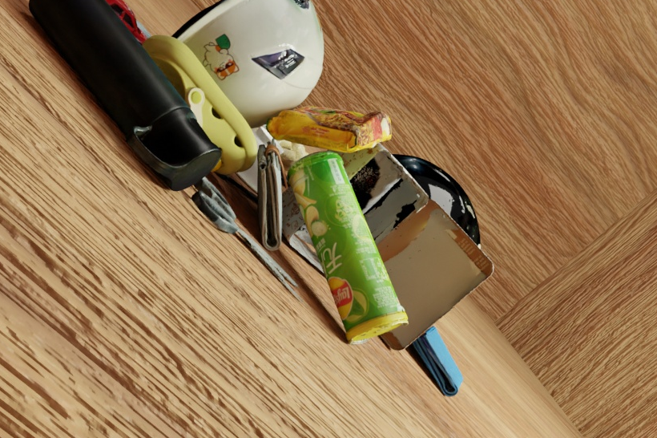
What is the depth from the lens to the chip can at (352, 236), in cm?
85.0
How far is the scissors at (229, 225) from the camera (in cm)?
76.2
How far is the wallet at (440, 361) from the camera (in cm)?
111.7
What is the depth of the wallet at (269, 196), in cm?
87.4
